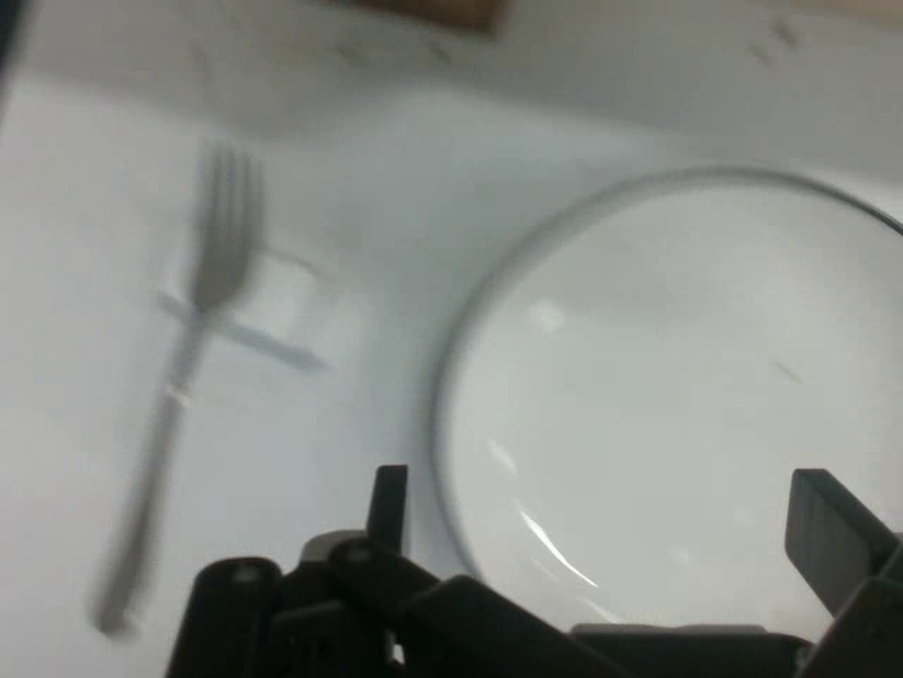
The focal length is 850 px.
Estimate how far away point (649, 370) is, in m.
0.31
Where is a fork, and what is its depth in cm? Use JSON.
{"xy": [230, 218], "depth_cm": 34.6}
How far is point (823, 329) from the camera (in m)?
0.30
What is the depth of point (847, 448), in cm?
29.5
